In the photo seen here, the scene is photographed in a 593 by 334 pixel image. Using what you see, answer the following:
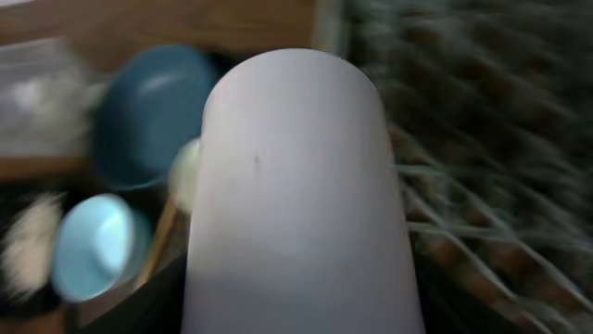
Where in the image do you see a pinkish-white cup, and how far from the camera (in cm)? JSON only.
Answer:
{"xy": [296, 186], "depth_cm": 7.3}

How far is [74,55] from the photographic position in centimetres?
54.8

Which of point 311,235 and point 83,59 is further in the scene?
point 83,59

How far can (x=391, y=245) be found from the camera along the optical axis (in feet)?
0.246

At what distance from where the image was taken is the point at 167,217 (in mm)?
387

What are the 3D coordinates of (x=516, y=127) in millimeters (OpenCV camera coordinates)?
(209, -36, 280)

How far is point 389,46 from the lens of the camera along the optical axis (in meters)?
0.340

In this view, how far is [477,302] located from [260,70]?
0.081 m

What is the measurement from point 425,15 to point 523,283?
279 mm

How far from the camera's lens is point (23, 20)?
25.09 inches

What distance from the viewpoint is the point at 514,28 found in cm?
29.9

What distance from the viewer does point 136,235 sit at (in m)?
0.357

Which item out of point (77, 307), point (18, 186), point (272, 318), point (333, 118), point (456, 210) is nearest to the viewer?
point (272, 318)

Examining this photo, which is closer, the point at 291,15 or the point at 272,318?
the point at 272,318

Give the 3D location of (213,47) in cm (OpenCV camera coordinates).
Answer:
(-11.8, -17.3, 44.1)

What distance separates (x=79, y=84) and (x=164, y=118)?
16.6 cm

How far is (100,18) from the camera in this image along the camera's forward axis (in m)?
0.553

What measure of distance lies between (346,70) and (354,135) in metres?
0.024
